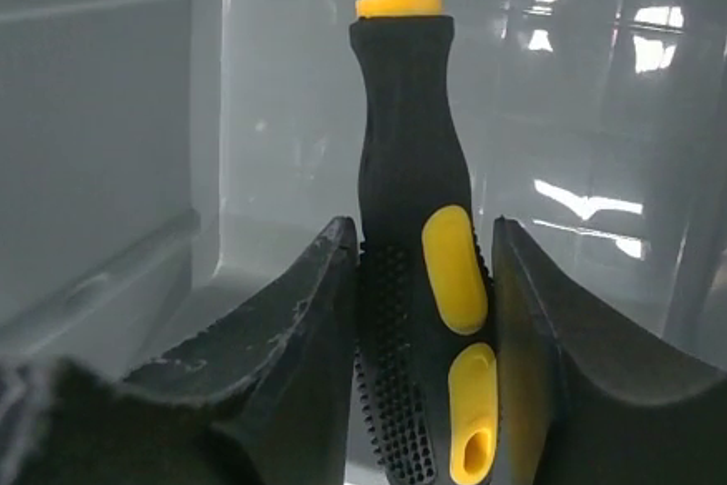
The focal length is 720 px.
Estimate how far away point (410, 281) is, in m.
0.127
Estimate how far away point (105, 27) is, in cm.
29.5
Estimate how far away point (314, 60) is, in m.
0.365
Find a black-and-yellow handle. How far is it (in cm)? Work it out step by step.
Position in the image: (427, 366)
Edge pixels: (363, 254), (477, 248)
Apparent size = √((477 − 363)² + (254 − 248)²) = 114 px
True size ≈ 2.1 cm
Depth = focal length × true size / apparent size = 720 × 2.1 / 114 = 13.3 cm
